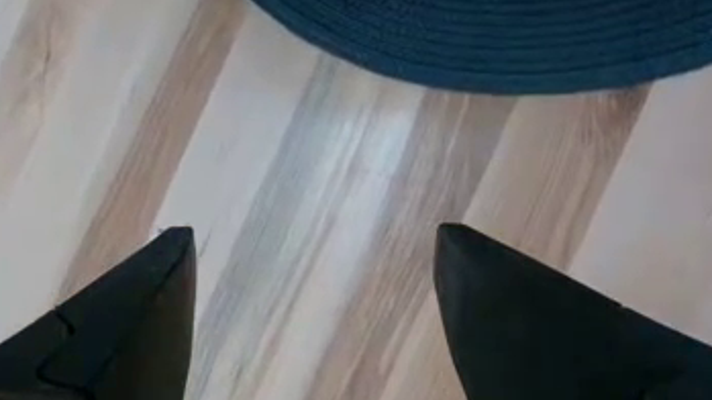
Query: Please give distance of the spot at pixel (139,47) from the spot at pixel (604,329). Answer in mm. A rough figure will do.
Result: I get 298 mm.
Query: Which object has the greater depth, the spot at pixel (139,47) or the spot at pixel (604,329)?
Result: The spot at pixel (139,47) lies farther out.
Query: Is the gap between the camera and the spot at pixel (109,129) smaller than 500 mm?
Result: Yes.
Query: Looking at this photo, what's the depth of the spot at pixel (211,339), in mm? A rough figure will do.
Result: The spot at pixel (211,339) sits about 307 mm away.
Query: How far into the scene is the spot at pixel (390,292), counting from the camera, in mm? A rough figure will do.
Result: About 290 mm.
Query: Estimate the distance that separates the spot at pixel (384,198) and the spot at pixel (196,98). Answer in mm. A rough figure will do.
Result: 104 mm or so.
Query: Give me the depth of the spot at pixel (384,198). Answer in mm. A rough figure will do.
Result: Close to 293 mm.
